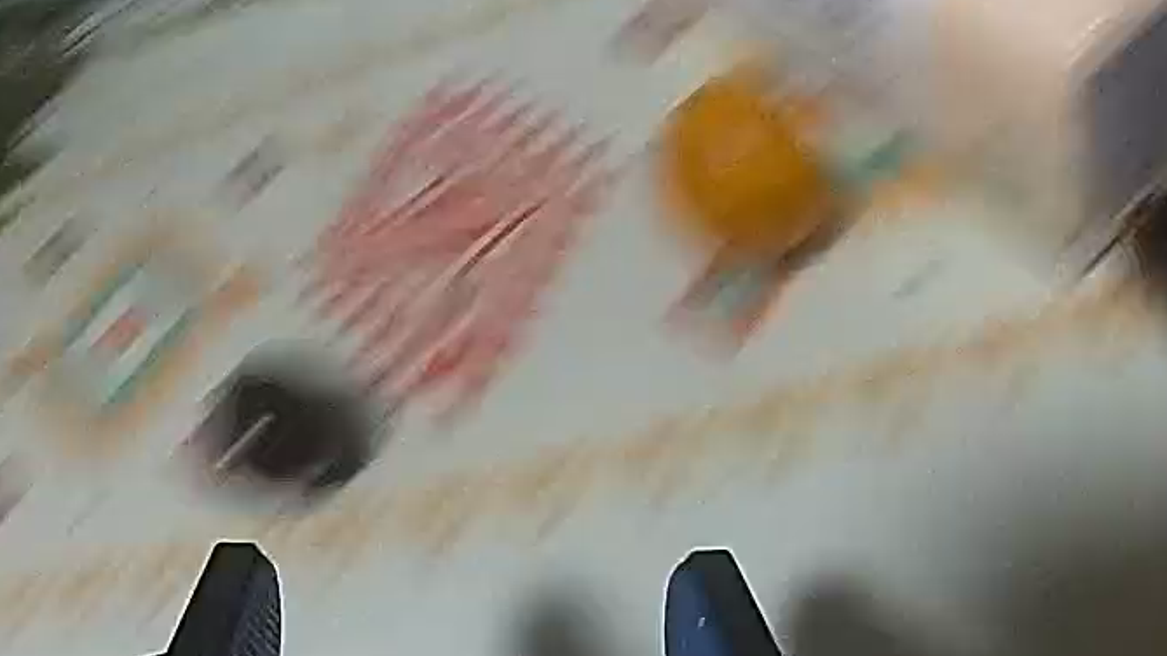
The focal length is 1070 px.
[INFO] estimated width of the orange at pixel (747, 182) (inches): 1.0
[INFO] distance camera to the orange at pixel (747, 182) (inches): 7.1
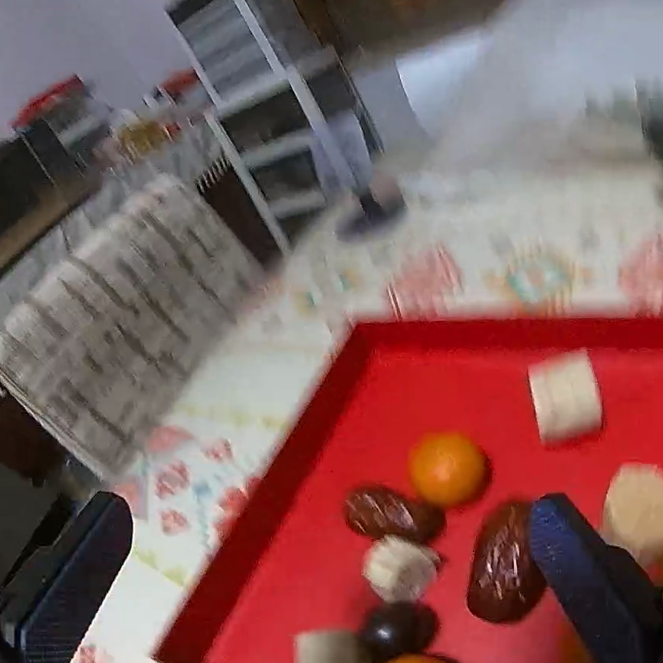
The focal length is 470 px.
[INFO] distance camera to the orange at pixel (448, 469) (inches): 7.7
